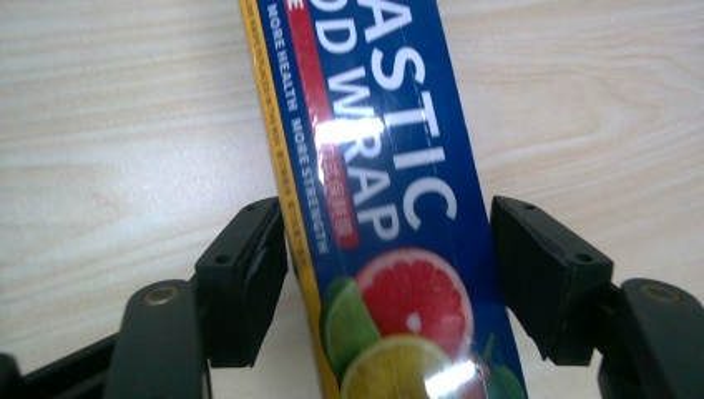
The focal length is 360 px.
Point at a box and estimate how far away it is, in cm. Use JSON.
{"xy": [389, 235], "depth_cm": 8.2}
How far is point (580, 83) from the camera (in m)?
0.157
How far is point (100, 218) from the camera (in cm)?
12.8
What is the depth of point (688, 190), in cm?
16.1
